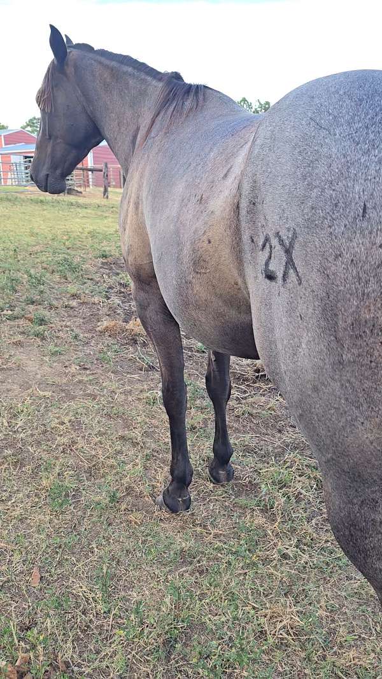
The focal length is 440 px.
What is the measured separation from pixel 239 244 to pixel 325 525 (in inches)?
74.0

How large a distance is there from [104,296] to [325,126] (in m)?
5.21

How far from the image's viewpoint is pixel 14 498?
2.58 metres

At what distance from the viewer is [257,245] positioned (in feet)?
3.77

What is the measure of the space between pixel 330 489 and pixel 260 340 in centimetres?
43

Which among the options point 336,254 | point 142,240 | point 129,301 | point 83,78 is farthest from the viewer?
point 129,301

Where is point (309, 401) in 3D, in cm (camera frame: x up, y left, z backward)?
(-15, -29, -107)

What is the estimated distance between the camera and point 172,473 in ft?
8.62

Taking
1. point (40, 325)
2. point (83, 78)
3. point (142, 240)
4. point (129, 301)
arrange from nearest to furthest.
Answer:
point (142, 240) → point (83, 78) → point (40, 325) → point (129, 301)

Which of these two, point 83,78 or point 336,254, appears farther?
point 83,78

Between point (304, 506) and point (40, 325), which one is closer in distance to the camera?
point (304, 506)

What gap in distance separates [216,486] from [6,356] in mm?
2515

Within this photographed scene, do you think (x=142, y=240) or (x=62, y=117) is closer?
(x=142, y=240)

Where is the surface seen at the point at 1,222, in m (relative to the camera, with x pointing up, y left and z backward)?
(2.88, 4.65, -10.74)

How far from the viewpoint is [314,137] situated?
105cm

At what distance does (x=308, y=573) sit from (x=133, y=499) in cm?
106

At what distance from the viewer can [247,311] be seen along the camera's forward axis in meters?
1.39

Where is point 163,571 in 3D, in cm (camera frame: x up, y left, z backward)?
(-114, 13, -215)

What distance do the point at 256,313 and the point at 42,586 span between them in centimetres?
174

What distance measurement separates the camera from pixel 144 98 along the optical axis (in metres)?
2.59

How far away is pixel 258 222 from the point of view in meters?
1.14

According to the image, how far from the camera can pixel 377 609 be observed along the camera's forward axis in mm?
1970

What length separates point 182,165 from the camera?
182cm
